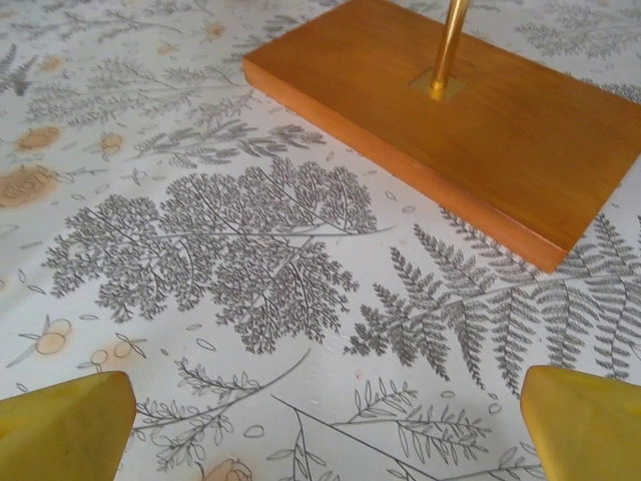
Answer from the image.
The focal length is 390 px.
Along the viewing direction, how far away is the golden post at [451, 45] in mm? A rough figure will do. 203 mm.
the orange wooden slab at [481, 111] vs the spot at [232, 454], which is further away The orange wooden slab at [481, 111].
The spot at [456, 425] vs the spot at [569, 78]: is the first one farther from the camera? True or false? False.
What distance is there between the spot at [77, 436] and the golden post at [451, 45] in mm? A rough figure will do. 222 mm.
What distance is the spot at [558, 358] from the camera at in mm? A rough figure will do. 152 mm.
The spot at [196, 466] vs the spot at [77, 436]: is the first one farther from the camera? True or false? True.
